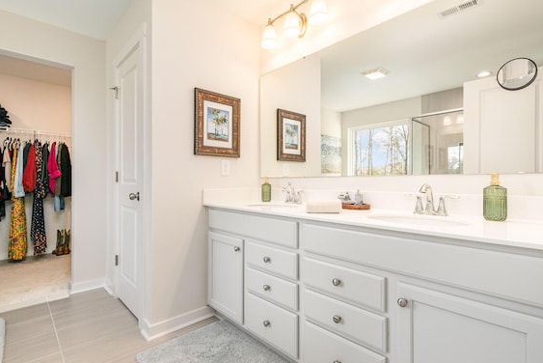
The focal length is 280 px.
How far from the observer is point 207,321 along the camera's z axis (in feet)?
6.66

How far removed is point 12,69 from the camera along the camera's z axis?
3095 millimetres

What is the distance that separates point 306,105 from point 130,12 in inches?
61.4

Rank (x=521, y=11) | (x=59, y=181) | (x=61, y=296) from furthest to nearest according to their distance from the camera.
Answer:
1. (x=59, y=181)
2. (x=61, y=296)
3. (x=521, y=11)

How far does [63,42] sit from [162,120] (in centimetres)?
156

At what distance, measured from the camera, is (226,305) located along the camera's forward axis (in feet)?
6.20

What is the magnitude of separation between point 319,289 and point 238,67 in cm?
179

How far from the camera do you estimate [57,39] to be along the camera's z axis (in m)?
2.37

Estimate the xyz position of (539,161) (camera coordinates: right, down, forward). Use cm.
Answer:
(116, -9, 126)

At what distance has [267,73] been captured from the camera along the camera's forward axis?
7.68 ft

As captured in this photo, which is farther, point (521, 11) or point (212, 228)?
point (212, 228)

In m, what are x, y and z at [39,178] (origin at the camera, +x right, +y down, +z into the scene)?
(-2.76, -0.04, 3.15)

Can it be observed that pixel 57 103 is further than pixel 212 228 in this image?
Yes

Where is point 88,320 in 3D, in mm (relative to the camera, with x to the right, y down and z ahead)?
(-1360, 1024, 2009)

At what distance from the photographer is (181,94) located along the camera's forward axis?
191cm

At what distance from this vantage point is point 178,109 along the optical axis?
189cm

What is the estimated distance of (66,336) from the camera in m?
1.79

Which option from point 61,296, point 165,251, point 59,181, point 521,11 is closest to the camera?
point 521,11

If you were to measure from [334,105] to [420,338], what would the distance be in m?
1.43

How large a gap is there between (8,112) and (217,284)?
142 inches

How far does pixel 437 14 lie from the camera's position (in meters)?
1.48

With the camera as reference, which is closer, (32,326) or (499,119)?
(499,119)

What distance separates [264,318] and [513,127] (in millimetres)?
1578
